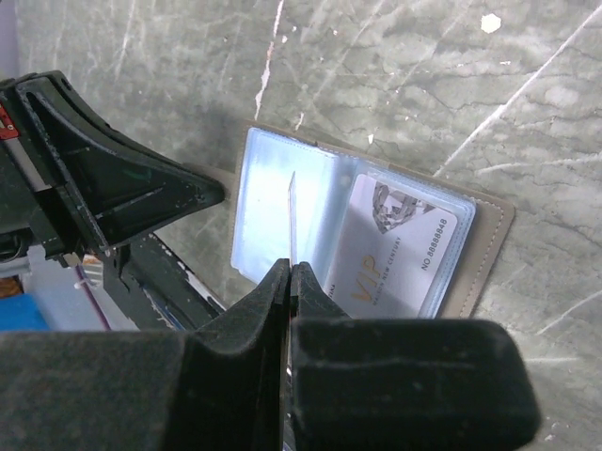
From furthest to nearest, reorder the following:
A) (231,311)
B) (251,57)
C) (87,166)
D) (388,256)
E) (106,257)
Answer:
(106,257)
(251,57)
(87,166)
(388,256)
(231,311)

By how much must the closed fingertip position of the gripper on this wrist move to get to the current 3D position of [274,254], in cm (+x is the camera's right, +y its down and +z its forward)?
(-1.7, 0.2, 7.4)

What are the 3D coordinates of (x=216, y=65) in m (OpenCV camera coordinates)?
(-0.063, -0.108, 0.253)

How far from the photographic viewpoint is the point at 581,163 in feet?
0.44

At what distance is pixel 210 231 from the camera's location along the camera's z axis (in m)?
0.29

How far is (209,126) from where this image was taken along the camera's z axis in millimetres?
269

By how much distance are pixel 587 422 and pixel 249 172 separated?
19.9cm

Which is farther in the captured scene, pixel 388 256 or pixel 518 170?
pixel 388 256

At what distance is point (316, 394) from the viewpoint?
30 millimetres

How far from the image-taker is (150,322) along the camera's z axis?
14.59 inches

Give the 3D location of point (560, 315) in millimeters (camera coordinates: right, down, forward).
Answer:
(100, 37, 145)

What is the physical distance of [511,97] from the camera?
14.4cm

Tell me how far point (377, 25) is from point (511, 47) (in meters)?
0.06

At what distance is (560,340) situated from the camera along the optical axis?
0.479ft

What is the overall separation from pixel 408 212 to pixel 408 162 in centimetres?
2.6

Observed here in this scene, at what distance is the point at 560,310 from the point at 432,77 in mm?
110

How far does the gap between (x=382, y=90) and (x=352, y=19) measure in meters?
0.04

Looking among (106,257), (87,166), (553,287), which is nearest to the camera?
(553,287)

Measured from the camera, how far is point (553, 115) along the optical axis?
0.445ft

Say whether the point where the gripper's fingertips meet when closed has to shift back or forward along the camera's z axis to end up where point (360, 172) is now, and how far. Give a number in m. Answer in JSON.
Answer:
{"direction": "forward", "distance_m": 0.036}

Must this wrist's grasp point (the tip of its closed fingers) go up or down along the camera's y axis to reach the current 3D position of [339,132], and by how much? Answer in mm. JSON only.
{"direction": "up", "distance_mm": 65}

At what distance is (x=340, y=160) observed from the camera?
18.8cm

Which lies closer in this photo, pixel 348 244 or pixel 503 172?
pixel 503 172

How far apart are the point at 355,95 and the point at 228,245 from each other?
0.483 ft

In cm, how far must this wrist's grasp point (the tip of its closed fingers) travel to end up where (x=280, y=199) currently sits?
7.1

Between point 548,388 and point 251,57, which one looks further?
point 251,57

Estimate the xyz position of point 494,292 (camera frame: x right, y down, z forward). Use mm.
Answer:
(81, 30, 160)
